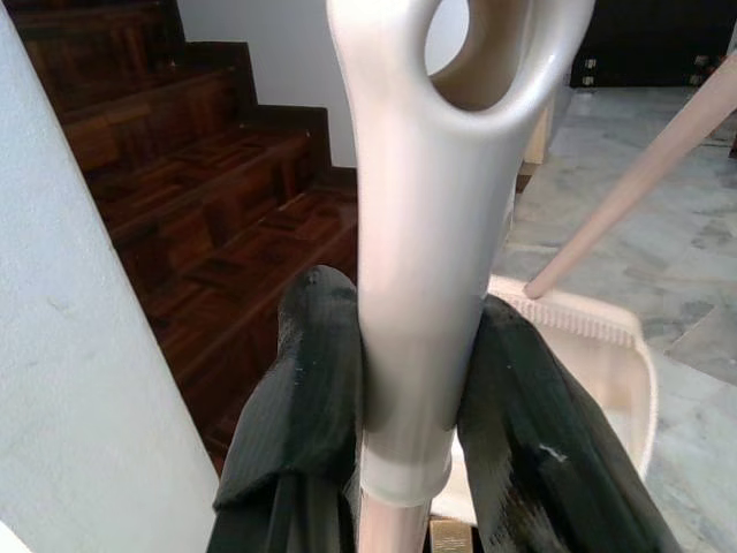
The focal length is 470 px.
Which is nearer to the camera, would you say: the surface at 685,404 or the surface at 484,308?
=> The surface at 484,308.
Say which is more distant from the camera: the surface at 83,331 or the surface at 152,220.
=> The surface at 152,220.
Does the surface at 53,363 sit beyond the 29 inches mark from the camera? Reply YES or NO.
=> NO.
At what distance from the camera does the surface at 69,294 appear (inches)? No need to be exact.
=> 12 inches.
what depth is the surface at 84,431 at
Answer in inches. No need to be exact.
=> 13 inches.
